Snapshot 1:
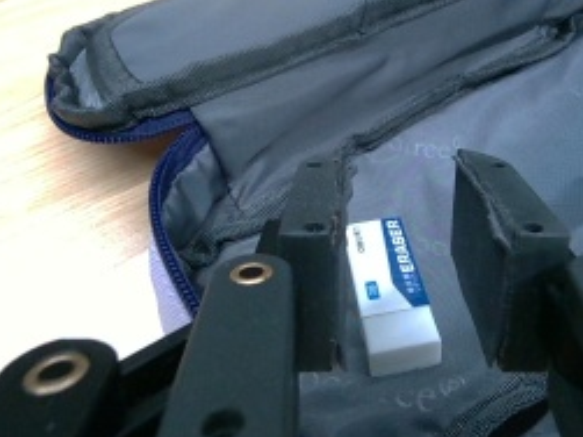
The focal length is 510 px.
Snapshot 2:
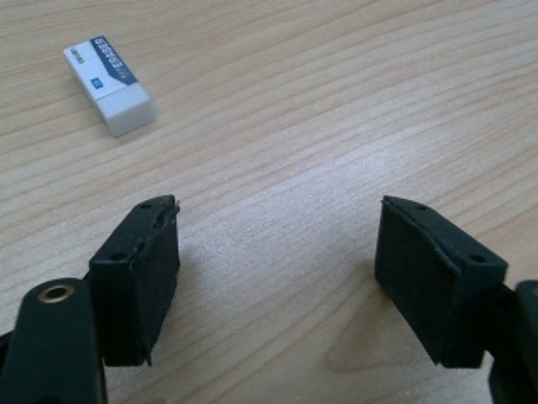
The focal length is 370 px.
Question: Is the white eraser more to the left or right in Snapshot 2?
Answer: Left

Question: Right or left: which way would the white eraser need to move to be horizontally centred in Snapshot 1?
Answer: Left

